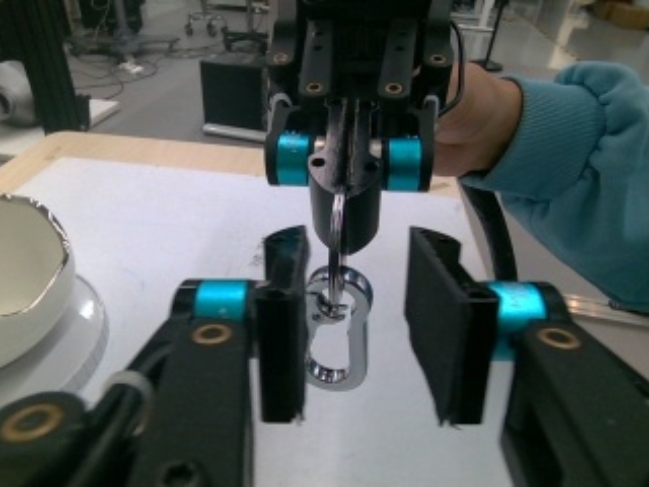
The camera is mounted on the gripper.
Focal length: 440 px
[request] From the camera, how far is pixel x=195, y=419? A rough figure will do.
[reply] 2 inches.
[request] At which pixel can you see the silver carabiner, and how far away, in inches?
[reply] x=331, y=343, 13 inches
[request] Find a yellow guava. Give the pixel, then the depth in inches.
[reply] Not visible.
